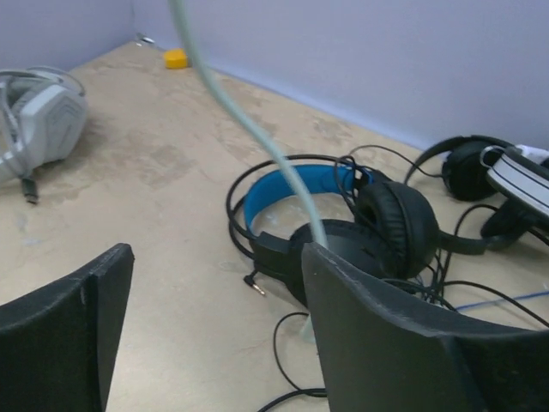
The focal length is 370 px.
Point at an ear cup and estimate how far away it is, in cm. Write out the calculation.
Position in the image: (391, 205)
Edge pixels: (371, 185), (430, 261)
Span in the image = √((430 − 371)² + (261 − 185)²) = 96 px
True span ≈ 8.7 cm
Distance from the camera = focal length × true span / span in the image = 370 × 8.7 / 96 = 33.5 cm
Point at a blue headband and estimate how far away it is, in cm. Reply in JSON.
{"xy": [270, 189], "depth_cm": 46.0}
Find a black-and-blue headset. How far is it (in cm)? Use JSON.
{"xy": [386, 244], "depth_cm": 33.0}
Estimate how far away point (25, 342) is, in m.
0.069
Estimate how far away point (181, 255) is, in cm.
43.1
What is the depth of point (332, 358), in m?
0.113
